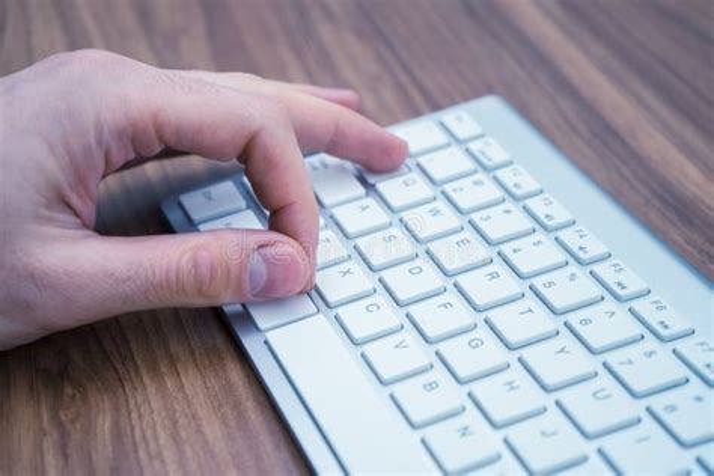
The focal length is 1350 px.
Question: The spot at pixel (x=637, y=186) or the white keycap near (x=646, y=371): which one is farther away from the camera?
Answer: The spot at pixel (x=637, y=186) is more distant.

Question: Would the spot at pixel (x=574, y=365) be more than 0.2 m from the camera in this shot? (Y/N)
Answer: Y

